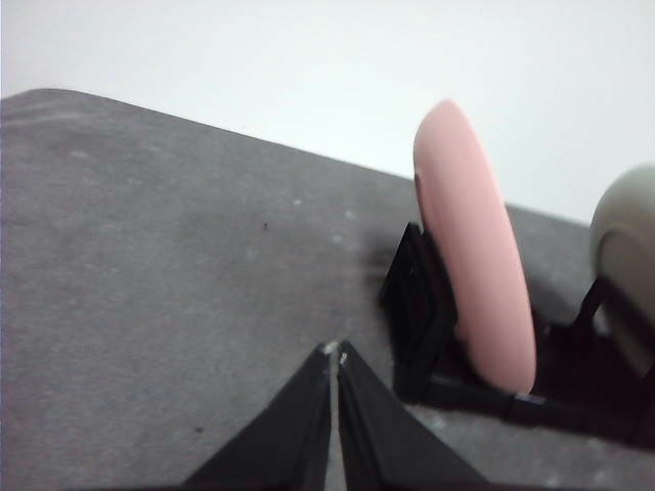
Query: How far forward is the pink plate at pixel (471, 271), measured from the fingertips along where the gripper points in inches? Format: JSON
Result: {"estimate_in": 4.6}
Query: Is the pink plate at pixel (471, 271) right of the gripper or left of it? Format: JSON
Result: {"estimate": "right"}
